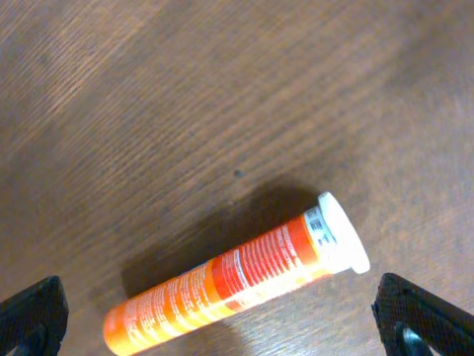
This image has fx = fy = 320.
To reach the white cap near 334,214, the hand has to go right.
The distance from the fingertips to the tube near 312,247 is 1.9 inches.
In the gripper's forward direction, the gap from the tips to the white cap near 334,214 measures 1.5 inches.
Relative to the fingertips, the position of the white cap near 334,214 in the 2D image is higher.
